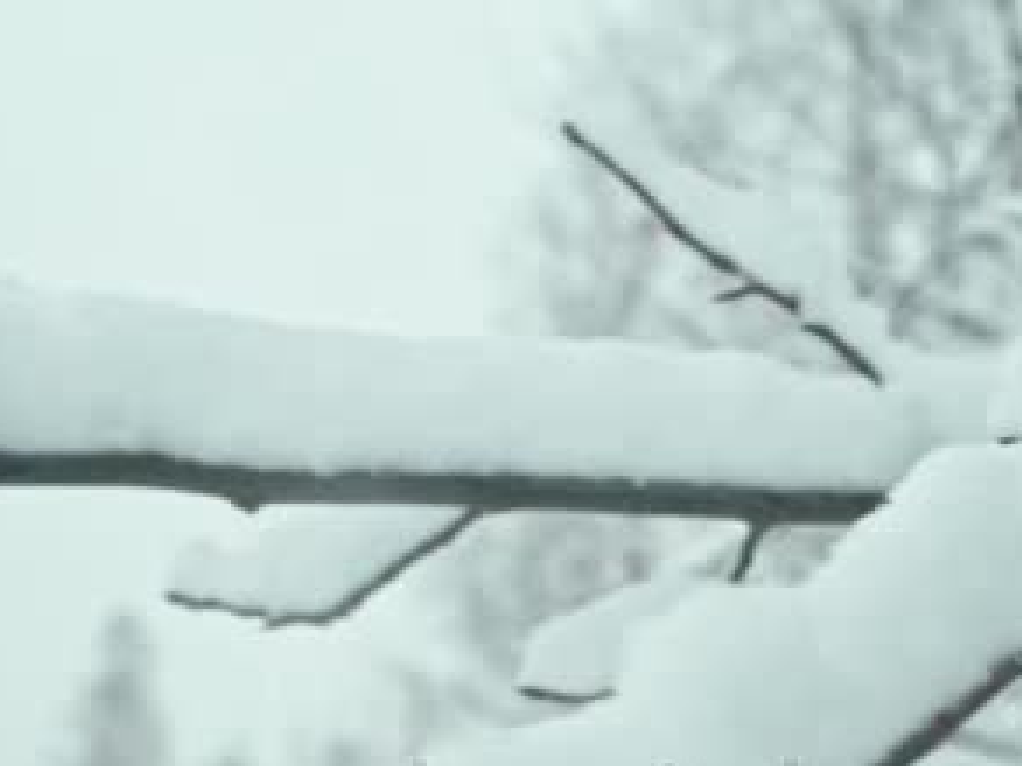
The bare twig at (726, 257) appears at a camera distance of 58.9 cm.
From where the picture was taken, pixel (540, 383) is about 52.5 cm away.
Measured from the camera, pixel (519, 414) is 52.1 cm away.
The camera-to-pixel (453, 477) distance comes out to 51.4 cm.
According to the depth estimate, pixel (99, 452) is 47.8 cm from the camera.
